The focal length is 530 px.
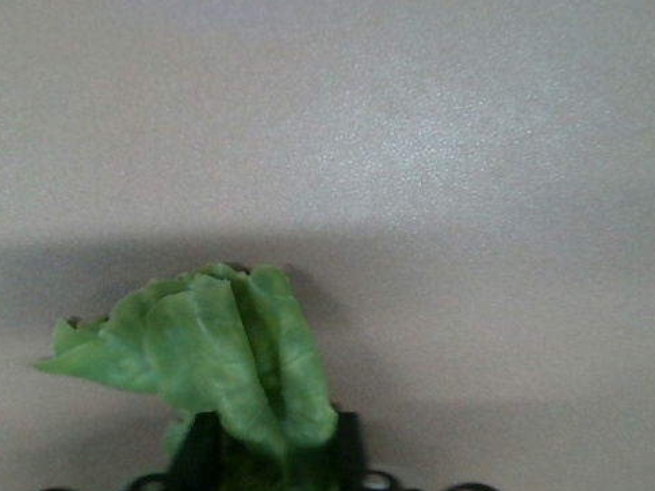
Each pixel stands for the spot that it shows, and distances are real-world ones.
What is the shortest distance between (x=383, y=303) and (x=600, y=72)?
0.339ft

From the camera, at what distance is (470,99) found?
0.172m

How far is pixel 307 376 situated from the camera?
0.151m

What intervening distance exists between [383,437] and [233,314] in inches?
2.78

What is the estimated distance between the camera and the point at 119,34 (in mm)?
167

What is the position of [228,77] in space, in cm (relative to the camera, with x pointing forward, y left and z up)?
(16.9, 3.2, 5.5)

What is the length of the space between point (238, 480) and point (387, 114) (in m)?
0.123

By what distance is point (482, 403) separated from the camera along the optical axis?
0.591 feet

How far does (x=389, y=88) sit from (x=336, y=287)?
2.66 inches

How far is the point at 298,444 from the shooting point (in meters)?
0.152

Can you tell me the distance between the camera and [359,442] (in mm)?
139

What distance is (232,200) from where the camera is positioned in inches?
6.79

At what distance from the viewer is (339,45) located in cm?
16.9

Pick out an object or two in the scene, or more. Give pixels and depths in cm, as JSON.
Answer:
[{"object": "small wrinkled green lettuce leaf", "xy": [218, 375], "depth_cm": 14.8}]

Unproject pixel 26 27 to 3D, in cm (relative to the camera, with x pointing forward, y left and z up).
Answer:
(16.6, 9.8, 7.1)
